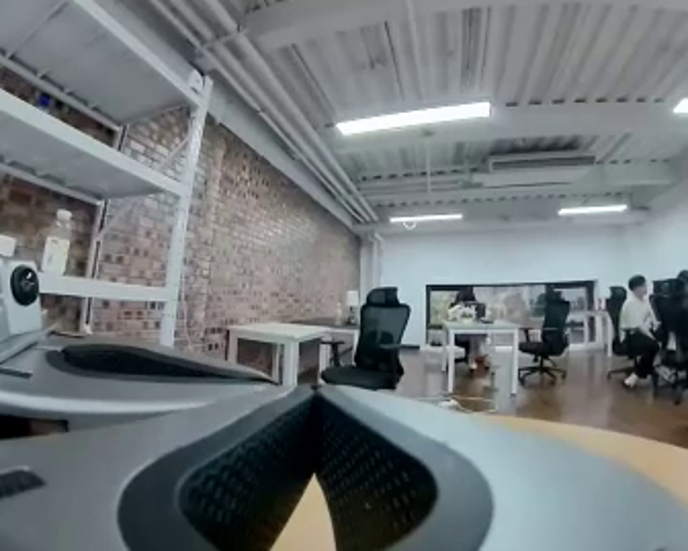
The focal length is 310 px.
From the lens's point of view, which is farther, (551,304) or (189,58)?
(551,304)

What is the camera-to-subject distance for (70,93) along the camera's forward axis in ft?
2.881

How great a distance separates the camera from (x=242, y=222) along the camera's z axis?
7.607ft

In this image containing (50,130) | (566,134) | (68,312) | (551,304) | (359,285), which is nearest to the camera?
(50,130)

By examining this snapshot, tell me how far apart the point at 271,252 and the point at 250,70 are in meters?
1.558

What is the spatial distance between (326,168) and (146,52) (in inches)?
96.63

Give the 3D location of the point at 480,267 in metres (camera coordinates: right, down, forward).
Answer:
(2.059, -0.089, 4.541)

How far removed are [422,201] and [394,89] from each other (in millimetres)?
2350

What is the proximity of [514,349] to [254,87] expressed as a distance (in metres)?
3.202

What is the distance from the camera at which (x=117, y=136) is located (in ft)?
3.901

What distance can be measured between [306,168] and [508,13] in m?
2.473

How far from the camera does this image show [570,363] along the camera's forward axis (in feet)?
11.871

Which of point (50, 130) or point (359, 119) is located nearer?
point (50, 130)

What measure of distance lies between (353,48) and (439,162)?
2173mm

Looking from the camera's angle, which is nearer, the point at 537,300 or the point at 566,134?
the point at 566,134

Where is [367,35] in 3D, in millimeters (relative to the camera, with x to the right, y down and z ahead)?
(192, -1641, 1759)

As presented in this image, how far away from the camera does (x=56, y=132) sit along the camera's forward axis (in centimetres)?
53.7

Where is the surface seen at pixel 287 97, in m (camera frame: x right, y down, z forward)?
(-0.392, -1.263, 1.948)

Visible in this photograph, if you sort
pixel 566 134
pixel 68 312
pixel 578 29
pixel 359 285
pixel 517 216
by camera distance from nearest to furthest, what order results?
pixel 68 312
pixel 578 29
pixel 566 134
pixel 517 216
pixel 359 285

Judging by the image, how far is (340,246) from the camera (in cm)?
466.8

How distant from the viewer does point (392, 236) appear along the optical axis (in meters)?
4.914

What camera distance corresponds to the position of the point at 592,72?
72.25 inches

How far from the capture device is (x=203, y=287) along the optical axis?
76.48 inches
